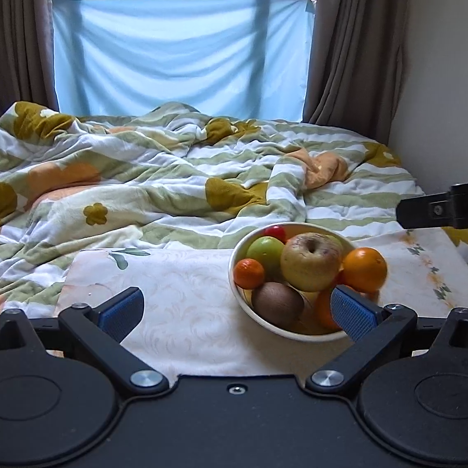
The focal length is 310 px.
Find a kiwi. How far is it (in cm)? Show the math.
Position in the image: (277, 303)
Endpoints: (255, 289), (299, 316)
Span in pixels = √((299 - 255)² + (316 - 289)²) = 52 px
True span ≈ 5.8 cm
Depth = focal length × true span / span in pixels = 310 × 5.8 / 52 = 34.6 cm
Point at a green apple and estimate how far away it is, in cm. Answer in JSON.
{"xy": [265, 249], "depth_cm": 37.5}
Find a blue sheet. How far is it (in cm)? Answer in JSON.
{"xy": [231, 56], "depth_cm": 133.1}
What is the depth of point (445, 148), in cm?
95.7
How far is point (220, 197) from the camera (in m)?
0.789
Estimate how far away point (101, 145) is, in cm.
83.8
